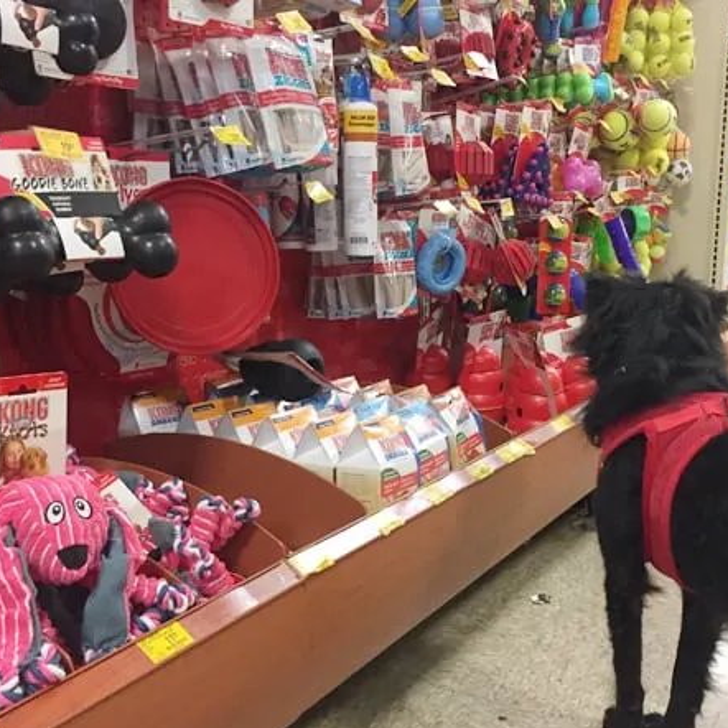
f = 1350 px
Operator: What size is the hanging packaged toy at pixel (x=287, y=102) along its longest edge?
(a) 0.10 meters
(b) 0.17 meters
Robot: (b) 0.17 meters
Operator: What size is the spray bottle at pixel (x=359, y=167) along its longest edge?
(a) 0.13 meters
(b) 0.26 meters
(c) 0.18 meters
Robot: (b) 0.26 meters
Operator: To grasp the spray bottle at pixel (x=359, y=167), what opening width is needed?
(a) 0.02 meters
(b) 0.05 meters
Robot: (b) 0.05 meters
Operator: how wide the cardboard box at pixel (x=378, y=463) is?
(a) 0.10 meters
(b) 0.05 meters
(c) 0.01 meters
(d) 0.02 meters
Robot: (a) 0.10 meters
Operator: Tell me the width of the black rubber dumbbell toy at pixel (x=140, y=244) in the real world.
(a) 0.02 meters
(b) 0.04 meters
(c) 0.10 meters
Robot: (c) 0.10 meters
